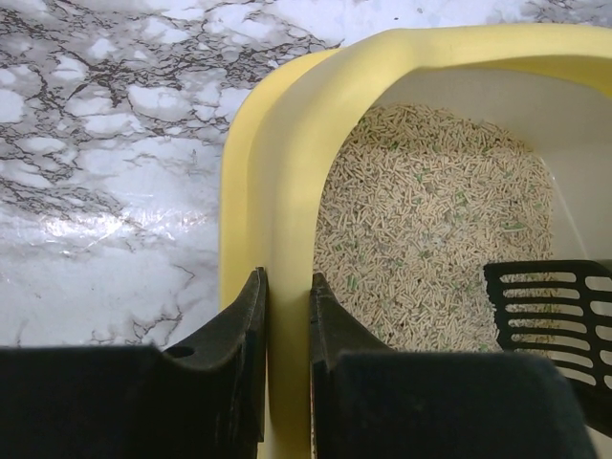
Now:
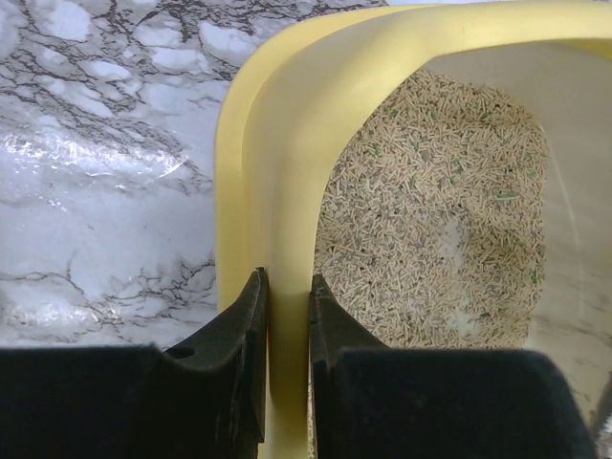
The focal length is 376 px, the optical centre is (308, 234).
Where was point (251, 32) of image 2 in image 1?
[180, 87]
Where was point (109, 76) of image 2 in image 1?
[45, 149]
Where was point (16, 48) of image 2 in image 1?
out of view
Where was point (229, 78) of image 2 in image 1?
[163, 133]
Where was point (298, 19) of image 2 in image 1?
[226, 67]
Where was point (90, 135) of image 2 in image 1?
[31, 207]
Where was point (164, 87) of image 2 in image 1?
[100, 151]
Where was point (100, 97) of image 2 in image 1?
[38, 170]
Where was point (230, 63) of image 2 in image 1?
[162, 119]
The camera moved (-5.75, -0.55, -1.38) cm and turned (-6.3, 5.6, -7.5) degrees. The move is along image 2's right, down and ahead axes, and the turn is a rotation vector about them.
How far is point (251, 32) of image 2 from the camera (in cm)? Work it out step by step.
In image 1: (180, 87)
Lens distortion: small
With the camera's turn undone = (180, 87) rotated by (6.3, -5.6, 7.5) degrees = (155, 10)
Disparity in x = 155 - 251 = -96 px
Pixels from centre = 155 - 308 = -153 px
Depth = (focal length * move right - pixels from centre * move ahead) / disparity = (376 * (-5.75) - (-153) * (-1.38)) / (-96) = (-2162 - 211.14) / (-96) = -2373.14 / (-96) = 24.7 cm
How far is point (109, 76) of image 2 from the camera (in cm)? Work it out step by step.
In image 1: (45, 149)
Lens distortion: small
With the camera's turn undone = (45, 149) rotated by (6.3, -5.6, 7.5) degrees = (-8, 55)
Disparity in x = -8 - 109 = -117 px
Pixels from centre = -8 - 308 = -316 px
Depth = (focal length * move right - pixels from centre * move ahead) / disparity = (376 * (-5.75) - (-316) * (-1.38)) / (-117) = (-2162 - 436.08) / (-117) = -2598.08 / (-117) = 22.2 cm
